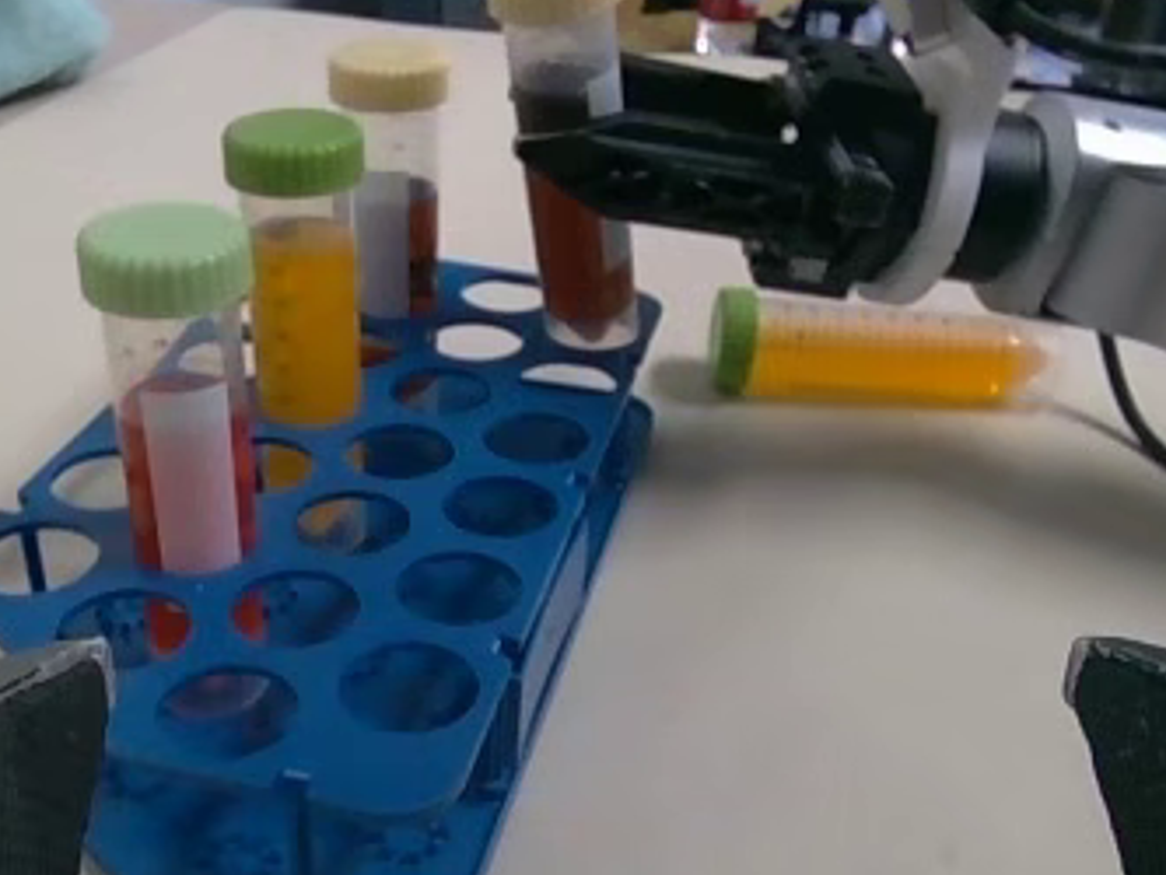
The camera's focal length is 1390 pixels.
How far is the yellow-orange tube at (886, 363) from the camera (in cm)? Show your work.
Real size ≈ 10.9 cm
Edge pixels: (712, 339), (1031, 384)
Apparent size = √((1031 - 712)² + (384 - 339)²) = 322 px
Depth = focal length · real size / apparent size = 1390 · 10.9 / 322 = 47.1 cm
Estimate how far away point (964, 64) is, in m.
0.351
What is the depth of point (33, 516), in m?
0.320
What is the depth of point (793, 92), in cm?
37.3
